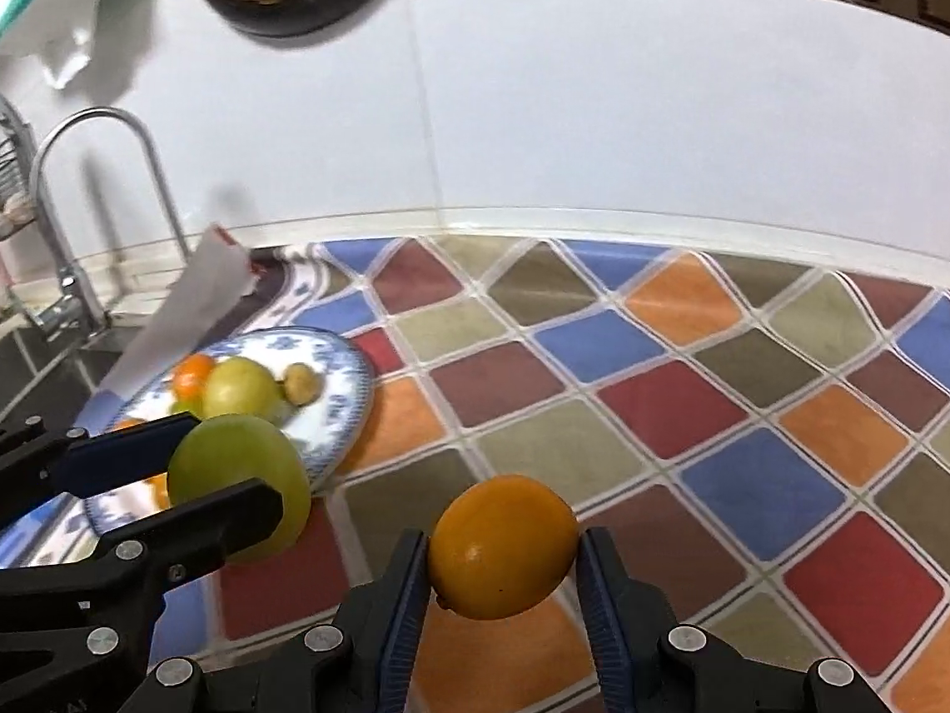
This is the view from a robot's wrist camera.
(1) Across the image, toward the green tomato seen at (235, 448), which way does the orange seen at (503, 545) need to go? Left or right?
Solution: left
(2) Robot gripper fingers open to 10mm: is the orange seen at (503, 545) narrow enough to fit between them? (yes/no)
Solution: No
